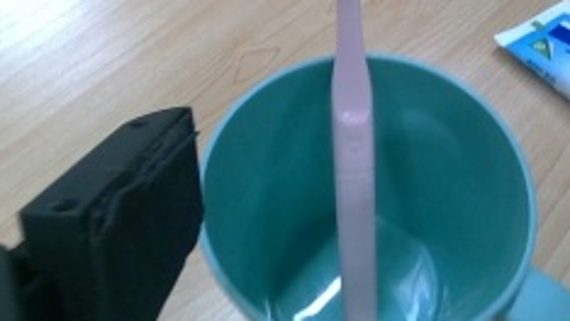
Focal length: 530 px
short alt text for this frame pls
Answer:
Pink handle over a teal mug
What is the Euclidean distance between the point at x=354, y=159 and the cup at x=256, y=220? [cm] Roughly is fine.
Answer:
5 cm or so.
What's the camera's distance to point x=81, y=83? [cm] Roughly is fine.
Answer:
Somewhere near 29 cm.
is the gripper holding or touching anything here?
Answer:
The black gripper part at the left is right up against the mug's rim, but I can't tell for sure if it's gripping it.
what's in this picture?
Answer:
A wrist-camera view looking down into a teal mug on a light wood-grain table, with a slim pink handle-like object across it, a black gripper part at left and a blue and white packet at the top right.
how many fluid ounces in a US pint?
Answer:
There are 16 US fluid ounces in a US pint.
